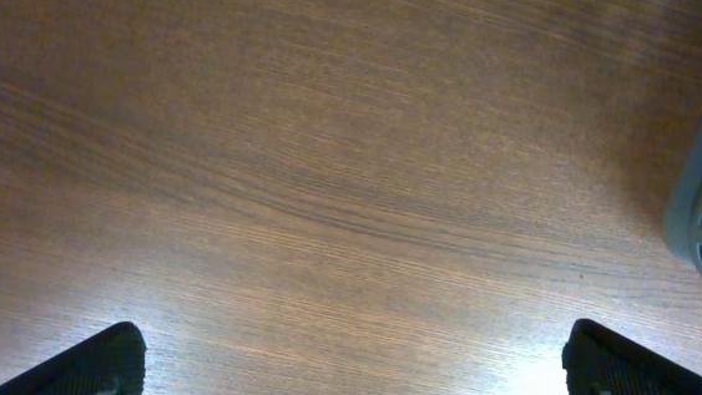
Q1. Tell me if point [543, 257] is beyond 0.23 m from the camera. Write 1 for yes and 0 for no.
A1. 1

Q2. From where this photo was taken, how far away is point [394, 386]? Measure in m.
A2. 0.312

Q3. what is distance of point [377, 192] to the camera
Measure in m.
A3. 0.292

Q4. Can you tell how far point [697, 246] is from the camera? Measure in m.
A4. 0.262

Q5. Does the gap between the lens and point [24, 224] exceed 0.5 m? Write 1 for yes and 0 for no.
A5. 0

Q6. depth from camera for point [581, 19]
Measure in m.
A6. 0.275

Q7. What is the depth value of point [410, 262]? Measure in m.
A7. 0.299

